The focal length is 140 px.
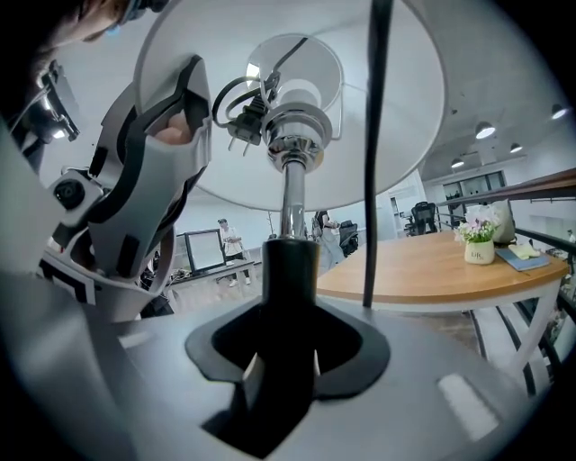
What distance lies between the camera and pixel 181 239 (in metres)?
1.234

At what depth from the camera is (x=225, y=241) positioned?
299.3 cm

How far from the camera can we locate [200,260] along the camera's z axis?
1239 millimetres

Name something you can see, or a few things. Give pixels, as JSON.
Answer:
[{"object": "chrome socket", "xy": [293, 126]}]
